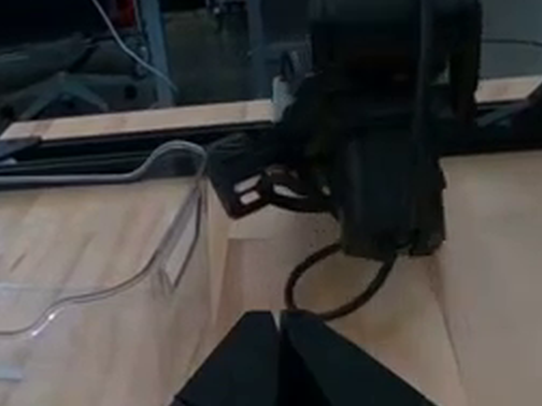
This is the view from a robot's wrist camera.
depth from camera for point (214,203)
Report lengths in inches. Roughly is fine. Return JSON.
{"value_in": 23}
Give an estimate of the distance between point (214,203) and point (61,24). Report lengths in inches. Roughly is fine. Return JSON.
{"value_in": 120}
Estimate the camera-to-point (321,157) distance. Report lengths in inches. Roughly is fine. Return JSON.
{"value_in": 18}
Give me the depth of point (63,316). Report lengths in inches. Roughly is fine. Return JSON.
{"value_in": 18}
